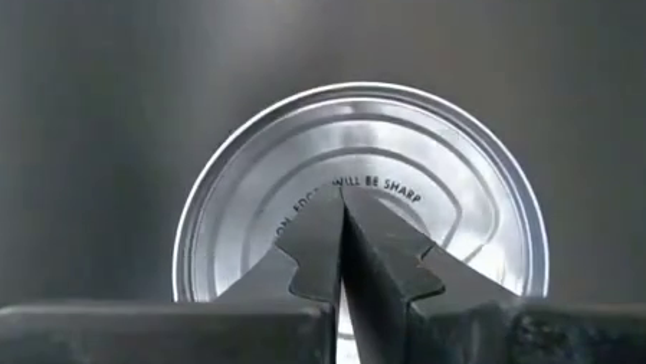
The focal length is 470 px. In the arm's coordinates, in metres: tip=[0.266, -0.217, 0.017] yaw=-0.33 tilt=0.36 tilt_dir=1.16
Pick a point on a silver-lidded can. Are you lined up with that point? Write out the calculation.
Silver-lidded can: pixel (324, 128)
Spot straight below the gripper: (333, 195)
Gap right in the image: about -0.002 m
Gap up in the image: about 0.019 m
Image right, in the arm's axes = (cos(yaw), sin(yaw)) = (cos(-0.33), sin(-0.33)) = (0.946, -0.324)
Image up, in the arm's axes = (-sin(yaw), cos(yaw)) = (0.324, 0.946)
Move = gap right * image right + gap up * image up = -0.002 * (0.946, -0.324) + 0.019 * (0.324, 0.946) = (0.004, 0.019) m
New position = tip + move = (0.266, -0.217) + (0.004, 0.019) = (0.270, -0.198) m
Distance to move = sqrt(0.004^2 + 0.019^2) = 0.019 m
Lined up (within 0.02 m)? 0.019 < 0.02, so yes
